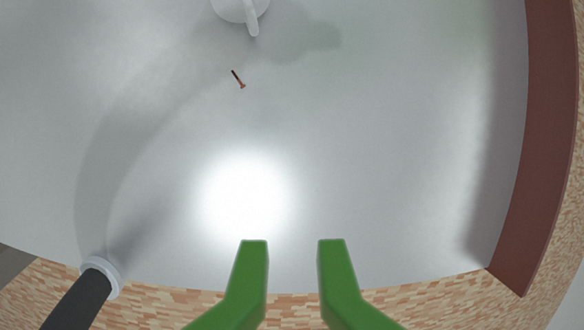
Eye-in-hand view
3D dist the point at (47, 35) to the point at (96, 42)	123 mm
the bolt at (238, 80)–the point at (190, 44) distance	88 mm
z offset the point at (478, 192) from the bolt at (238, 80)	100 mm
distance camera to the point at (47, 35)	268 mm
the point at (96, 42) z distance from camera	291 mm
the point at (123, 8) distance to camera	286 mm
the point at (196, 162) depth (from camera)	353 mm
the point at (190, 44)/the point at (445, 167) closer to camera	The point at (190, 44)
